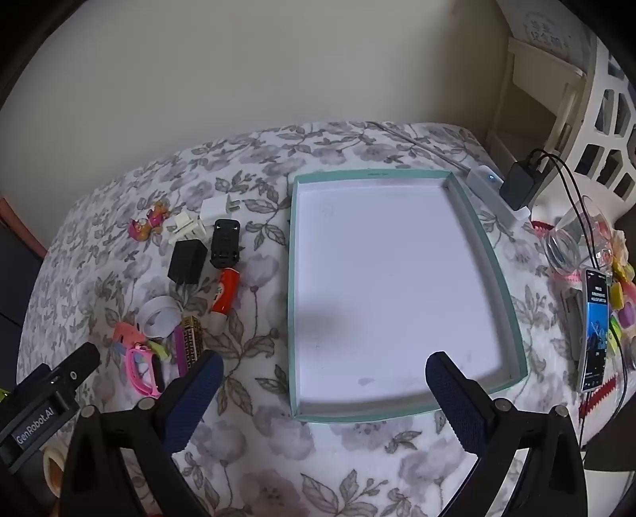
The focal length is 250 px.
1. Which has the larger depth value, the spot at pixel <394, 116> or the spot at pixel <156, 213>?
the spot at pixel <394, 116>
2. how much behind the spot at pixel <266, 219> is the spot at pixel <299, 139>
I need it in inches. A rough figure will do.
about 4 inches
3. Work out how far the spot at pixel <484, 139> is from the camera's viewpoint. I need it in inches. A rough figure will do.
about 18 inches
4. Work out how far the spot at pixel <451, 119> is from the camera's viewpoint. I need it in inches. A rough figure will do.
about 17 inches
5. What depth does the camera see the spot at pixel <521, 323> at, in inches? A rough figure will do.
about 8 inches
